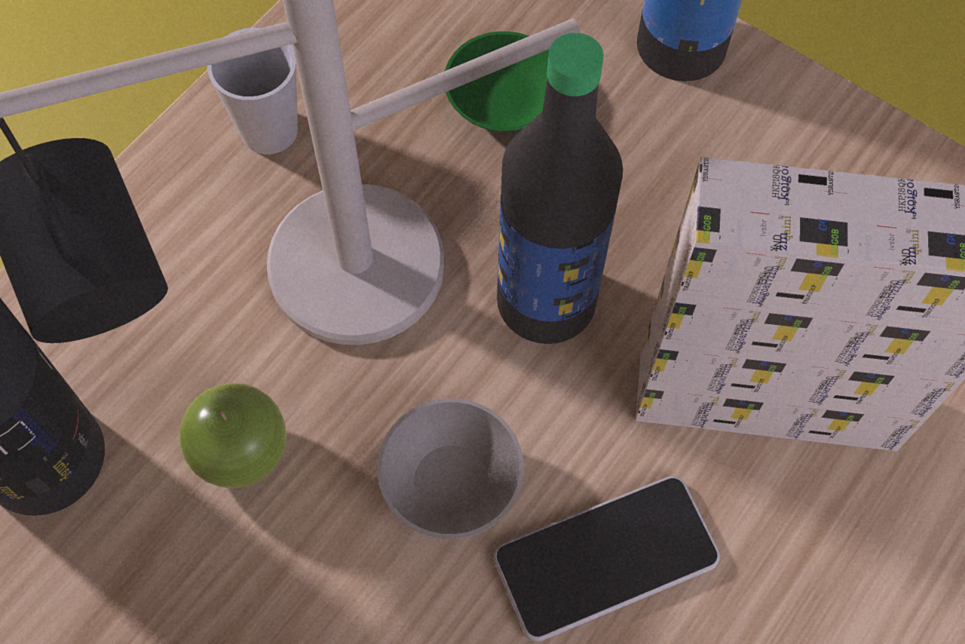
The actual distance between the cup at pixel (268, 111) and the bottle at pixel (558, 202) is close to 0.290 meters.
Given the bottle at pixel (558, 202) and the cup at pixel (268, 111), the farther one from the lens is the cup.
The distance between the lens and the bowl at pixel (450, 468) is 0.889 meters.
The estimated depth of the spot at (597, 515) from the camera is 0.871 meters.
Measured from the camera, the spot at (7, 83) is 1.828 meters away.
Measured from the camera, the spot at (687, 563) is 0.857 meters away.
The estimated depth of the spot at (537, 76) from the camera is 1.029 meters.
